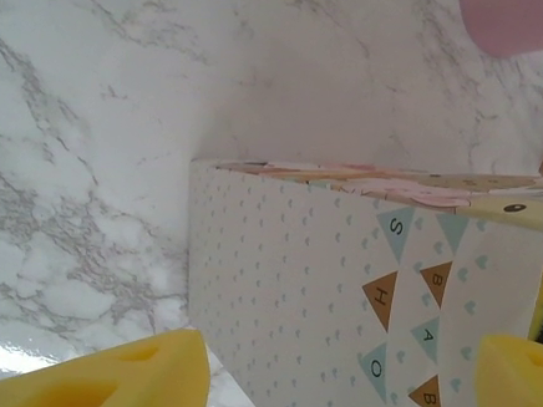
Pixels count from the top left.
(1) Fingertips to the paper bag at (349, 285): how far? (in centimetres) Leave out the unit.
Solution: 6.1
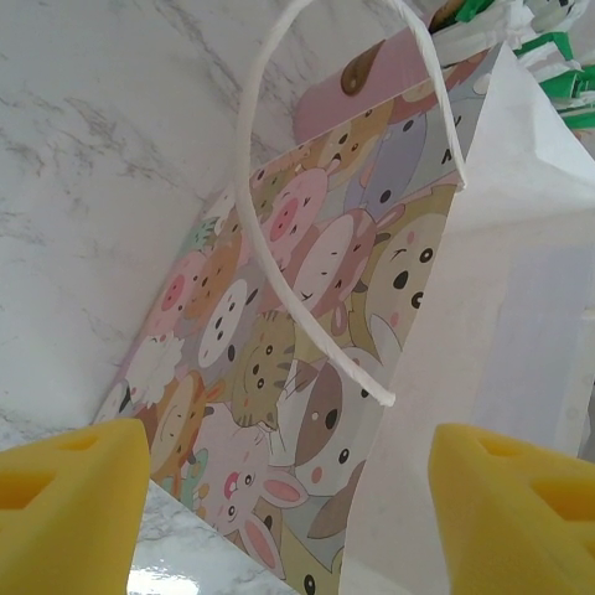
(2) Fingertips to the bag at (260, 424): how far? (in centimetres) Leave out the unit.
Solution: 9.8
